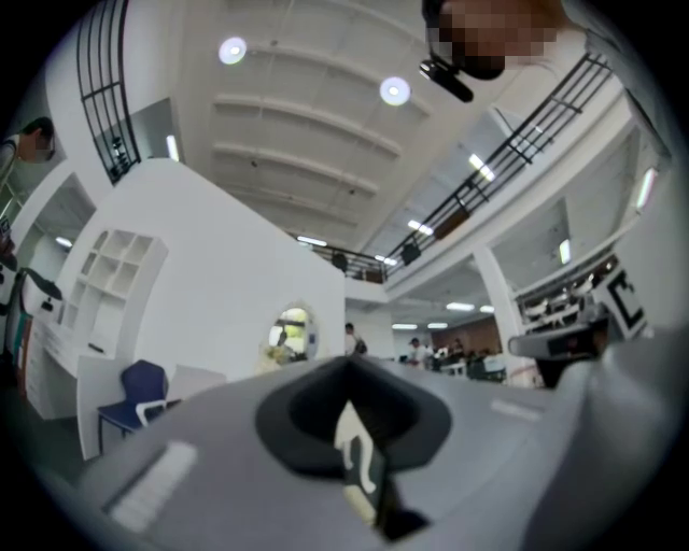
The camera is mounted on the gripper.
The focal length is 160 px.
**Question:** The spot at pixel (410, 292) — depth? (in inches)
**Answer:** The spot at pixel (410, 292) sits about 133.2 in away.

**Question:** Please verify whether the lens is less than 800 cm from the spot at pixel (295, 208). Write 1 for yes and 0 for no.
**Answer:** 1

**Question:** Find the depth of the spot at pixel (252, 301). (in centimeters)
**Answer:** About 132.9 cm from the camera.

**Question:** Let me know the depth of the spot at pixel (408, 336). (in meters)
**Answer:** Depth: 6.070 m.

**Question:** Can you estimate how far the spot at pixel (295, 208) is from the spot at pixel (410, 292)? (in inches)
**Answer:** I get 187.9 in.

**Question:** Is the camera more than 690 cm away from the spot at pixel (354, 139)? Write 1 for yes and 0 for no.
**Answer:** 0

